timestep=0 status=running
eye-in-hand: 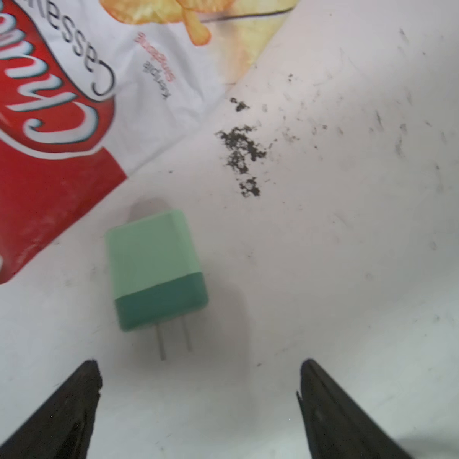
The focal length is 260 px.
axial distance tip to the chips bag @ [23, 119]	84 mm
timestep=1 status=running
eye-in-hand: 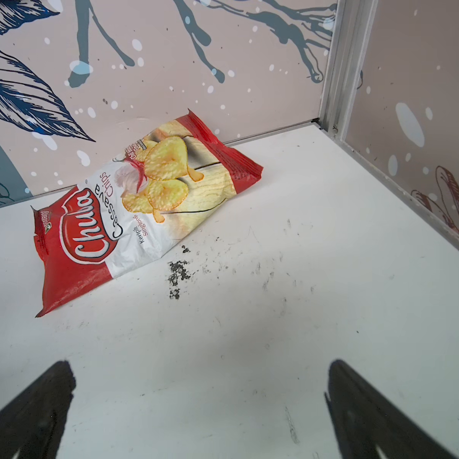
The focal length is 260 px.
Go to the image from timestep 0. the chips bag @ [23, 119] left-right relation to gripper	left
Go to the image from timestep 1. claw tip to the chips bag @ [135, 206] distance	229 mm
